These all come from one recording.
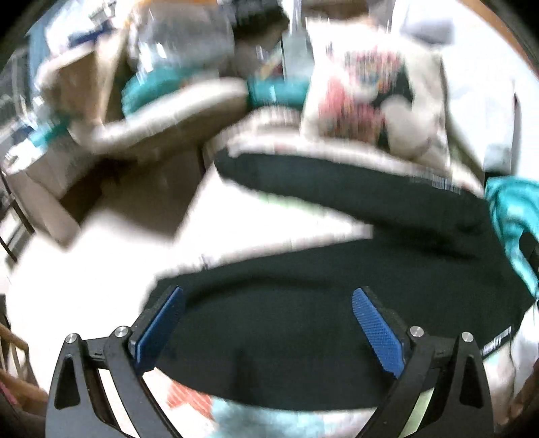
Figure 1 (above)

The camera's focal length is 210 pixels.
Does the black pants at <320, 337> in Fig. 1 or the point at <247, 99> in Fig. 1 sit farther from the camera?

the point at <247, 99> in Fig. 1

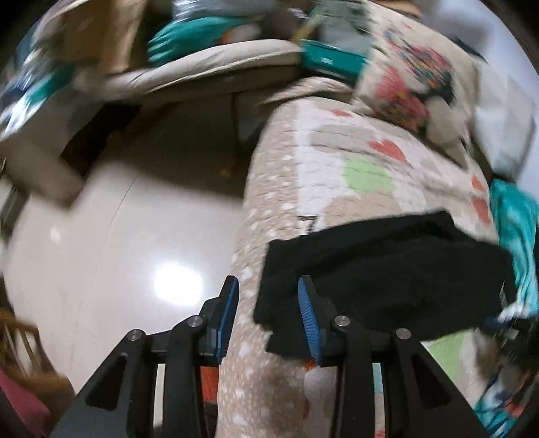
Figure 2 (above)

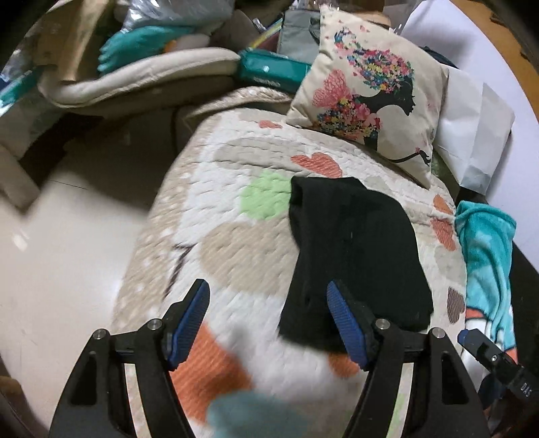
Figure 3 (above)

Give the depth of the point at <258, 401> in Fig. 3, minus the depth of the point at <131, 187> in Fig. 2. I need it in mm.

-517 mm

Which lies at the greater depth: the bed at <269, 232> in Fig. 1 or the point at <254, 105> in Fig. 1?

the point at <254, 105> in Fig. 1

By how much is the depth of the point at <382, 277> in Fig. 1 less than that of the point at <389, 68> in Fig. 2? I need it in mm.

94 mm

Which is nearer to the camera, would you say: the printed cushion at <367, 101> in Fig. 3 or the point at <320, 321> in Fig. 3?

the point at <320, 321> in Fig. 3

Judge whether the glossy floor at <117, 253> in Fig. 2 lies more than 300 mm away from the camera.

yes

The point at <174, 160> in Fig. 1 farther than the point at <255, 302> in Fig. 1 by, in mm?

857 mm

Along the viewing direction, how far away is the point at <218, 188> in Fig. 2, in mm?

683 mm

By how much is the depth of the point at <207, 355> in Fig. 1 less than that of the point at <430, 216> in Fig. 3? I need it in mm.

174 mm

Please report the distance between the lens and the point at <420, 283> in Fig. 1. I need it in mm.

175 mm

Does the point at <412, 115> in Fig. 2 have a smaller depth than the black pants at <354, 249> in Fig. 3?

no

